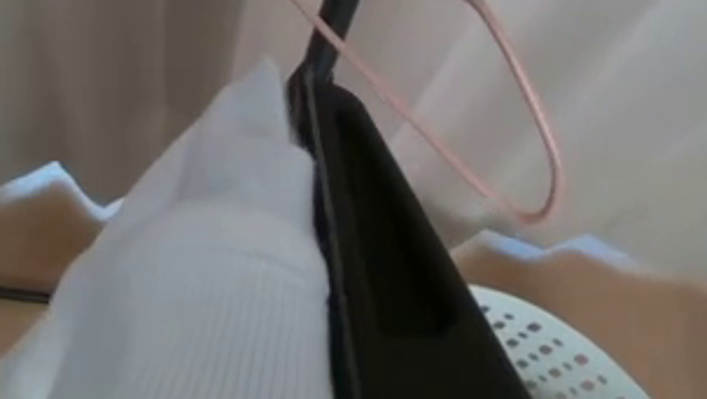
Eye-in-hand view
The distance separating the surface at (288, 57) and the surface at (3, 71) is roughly 39 centimeters.
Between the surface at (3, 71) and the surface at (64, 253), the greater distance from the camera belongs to the surface at (64, 253).
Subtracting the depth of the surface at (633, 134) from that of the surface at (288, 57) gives -15 centimeters.
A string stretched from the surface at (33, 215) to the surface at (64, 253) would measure 9 centimeters.
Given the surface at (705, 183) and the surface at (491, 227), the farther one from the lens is the surface at (491, 227).
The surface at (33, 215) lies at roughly 127 centimeters from the camera.
